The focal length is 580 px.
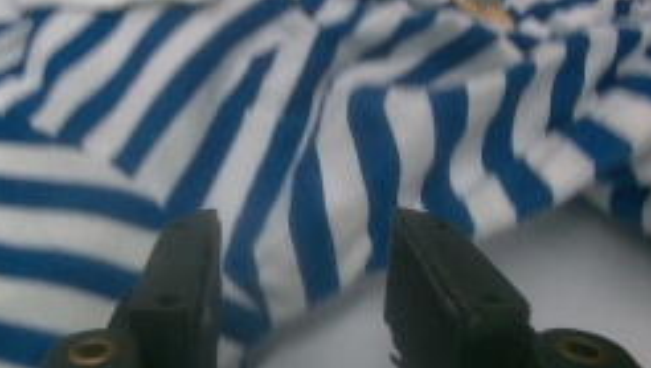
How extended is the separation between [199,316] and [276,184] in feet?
0.276

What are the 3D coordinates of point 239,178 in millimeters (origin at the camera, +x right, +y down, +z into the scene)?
(-24, -1, 158)

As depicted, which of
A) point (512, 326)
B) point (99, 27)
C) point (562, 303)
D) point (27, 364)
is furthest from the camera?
point (99, 27)

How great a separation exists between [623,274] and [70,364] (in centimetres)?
15.2

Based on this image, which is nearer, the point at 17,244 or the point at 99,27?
the point at 17,244

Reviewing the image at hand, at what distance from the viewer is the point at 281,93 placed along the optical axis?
6.99 inches

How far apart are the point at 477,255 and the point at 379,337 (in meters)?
0.062

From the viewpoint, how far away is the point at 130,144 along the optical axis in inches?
6.18

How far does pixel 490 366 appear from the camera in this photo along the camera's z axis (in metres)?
0.072

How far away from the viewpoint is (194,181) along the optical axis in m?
0.156

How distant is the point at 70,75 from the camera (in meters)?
0.168

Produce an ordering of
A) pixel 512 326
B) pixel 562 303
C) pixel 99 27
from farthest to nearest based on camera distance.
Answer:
pixel 99 27 → pixel 562 303 → pixel 512 326

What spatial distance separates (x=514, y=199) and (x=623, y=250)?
0.043m

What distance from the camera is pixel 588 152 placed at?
0.167 m

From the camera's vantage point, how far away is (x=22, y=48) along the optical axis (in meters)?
0.174

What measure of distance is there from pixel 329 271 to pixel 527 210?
5.2 cm

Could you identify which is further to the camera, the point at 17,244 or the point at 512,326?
the point at 17,244

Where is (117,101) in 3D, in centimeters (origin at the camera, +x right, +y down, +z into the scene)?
(-6.1, -2.4, 16.4)

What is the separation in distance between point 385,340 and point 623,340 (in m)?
0.062

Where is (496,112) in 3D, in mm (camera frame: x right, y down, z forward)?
(45, -19, 162)

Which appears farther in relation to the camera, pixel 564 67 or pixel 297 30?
pixel 297 30

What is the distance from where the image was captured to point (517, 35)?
0.691ft

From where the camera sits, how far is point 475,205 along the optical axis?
15.3 cm
